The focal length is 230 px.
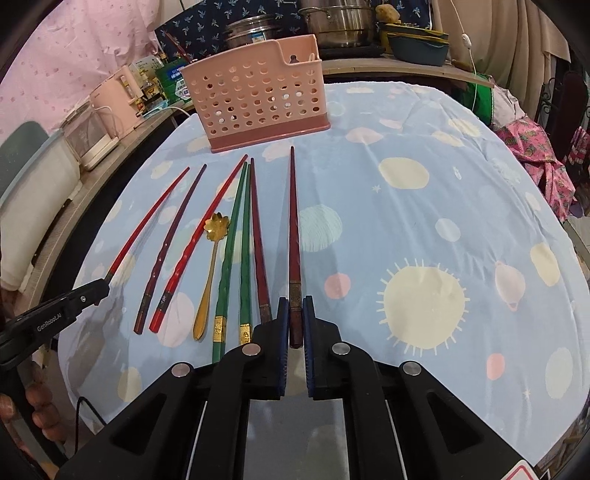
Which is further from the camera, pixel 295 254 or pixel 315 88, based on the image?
pixel 315 88

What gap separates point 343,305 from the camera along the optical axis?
5.81 inches

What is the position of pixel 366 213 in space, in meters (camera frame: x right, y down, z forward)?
(0.060, -0.029, 0.187)

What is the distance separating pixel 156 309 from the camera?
16.9 cm

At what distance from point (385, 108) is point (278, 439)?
44.2 centimetres

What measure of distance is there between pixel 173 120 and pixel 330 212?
74.3 centimetres

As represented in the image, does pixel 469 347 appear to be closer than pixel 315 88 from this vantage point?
Yes

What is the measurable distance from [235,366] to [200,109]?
0.322 metres

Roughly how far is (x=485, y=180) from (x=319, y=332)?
24.5 cm

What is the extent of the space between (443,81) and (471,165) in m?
0.628

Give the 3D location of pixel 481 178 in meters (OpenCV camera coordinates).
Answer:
(0.204, -0.077, 0.183)

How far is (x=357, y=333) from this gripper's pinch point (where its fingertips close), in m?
0.042

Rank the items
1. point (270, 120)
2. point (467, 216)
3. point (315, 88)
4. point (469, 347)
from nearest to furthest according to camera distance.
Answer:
point (469, 347) < point (467, 216) < point (315, 88) < point (270, 120)

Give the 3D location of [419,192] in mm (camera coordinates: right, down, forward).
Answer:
(116, -52, 188)

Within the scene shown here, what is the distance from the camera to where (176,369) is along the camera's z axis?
0.063 meters

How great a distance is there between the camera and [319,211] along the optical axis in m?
0.198

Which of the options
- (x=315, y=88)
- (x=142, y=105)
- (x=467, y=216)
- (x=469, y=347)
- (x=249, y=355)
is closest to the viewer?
(x=249, y=355)

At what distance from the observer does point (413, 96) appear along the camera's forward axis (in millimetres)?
344

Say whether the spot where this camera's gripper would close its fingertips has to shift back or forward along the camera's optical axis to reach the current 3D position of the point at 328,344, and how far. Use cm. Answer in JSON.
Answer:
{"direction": "back", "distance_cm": 4.7}

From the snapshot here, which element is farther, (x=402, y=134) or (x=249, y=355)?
(x=402, y=134)

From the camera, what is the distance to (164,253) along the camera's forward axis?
0.212 m

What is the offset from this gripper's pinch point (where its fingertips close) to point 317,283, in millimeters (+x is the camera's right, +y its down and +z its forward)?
(14, -11, 31)

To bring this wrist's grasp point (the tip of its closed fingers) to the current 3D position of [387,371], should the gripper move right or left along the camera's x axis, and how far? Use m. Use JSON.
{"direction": "right", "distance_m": 0.031}

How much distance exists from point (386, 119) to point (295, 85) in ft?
0.467

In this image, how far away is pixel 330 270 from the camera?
0.164 metres

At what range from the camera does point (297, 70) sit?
224mm

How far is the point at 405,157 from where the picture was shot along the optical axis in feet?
0.721
